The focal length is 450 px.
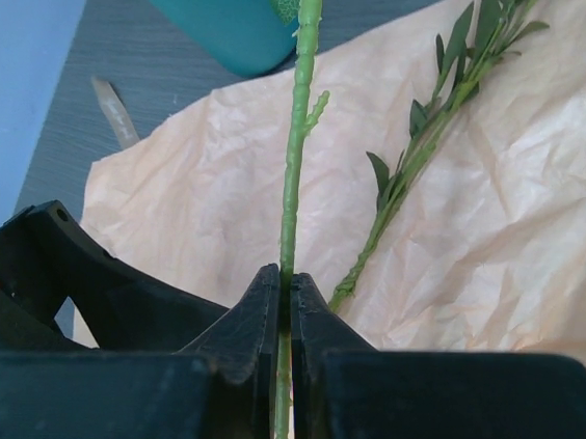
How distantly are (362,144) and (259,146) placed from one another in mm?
96

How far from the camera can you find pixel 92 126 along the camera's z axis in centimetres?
54.7

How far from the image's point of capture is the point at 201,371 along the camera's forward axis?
1.37 inches

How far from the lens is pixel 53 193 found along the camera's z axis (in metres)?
0.561

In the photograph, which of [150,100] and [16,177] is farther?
[16,177]

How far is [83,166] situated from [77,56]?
17.0 centimetres

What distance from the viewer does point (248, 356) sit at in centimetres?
7.8

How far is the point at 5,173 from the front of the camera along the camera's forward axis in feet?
2.066

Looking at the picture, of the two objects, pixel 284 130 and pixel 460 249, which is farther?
pixel 284 130

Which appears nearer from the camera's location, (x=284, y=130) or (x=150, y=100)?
(x=284, y=130)

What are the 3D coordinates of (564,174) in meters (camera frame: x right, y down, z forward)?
(0.155, -0.025, 0.255)

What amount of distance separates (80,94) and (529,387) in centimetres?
64.0

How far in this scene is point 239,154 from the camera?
400 mm

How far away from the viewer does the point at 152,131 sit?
1.590 ft

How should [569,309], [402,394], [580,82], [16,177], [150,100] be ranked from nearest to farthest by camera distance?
[402,394] < [569,309] < [580,82] < [150,100] < [16,177]

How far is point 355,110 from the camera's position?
0.356 m

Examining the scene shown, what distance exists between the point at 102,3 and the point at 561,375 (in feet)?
2.266

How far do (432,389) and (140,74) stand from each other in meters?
0.548

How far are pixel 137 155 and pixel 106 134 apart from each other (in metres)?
0.077

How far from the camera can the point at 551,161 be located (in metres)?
0.261

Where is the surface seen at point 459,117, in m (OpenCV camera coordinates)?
(0.113, -0.069, 0.305)

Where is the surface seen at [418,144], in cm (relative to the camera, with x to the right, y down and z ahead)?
(8.7, -5.2, 31.3)

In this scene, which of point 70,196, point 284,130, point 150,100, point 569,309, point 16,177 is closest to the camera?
point 569,309
